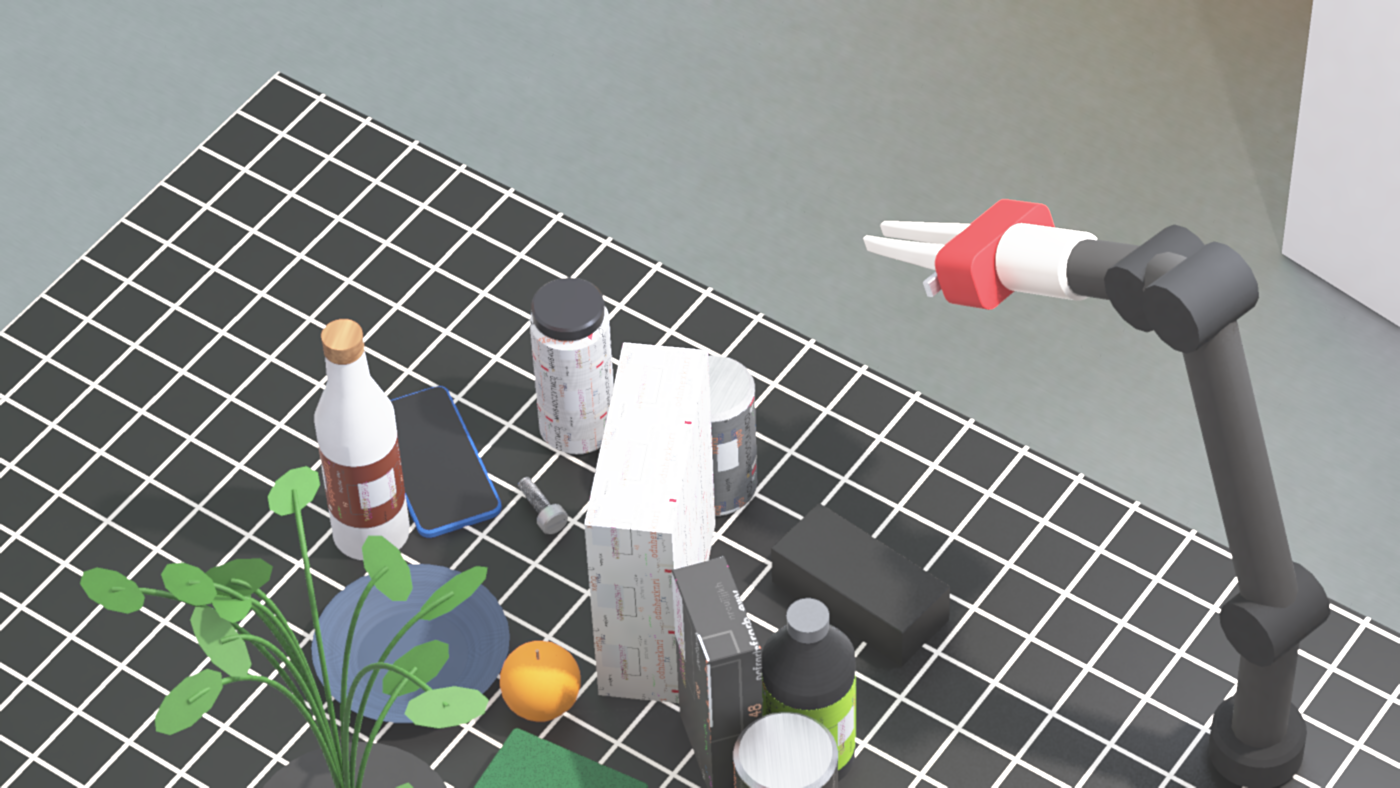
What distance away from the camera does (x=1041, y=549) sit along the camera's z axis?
3.011m

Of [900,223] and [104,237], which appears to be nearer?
[900,223]

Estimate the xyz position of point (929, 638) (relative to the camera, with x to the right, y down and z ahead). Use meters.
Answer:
(0.174, 0.185, 2.956)

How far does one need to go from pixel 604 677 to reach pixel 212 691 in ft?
1.657

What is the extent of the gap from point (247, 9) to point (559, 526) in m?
1.744

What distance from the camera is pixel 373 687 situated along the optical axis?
293.9cm

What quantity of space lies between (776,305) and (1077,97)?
18.46 inches

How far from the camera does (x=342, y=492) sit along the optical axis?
9.724ft

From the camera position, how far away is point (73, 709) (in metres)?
2.939

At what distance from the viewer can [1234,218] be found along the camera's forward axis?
4.363 m

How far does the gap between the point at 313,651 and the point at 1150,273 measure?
0.715m

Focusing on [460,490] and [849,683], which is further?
[460,490]

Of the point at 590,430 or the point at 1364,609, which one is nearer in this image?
the point at 590,430

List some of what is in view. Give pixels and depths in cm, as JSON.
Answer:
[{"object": "bolt", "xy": [546, 511], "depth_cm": 302.1}, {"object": "box", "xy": [648, 515], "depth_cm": 277.9}]

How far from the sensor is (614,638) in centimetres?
287.5

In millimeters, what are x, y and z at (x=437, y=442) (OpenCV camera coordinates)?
(-208, 38, 3088)

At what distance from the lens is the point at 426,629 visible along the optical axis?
9.755 ft

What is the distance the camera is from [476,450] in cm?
308.4
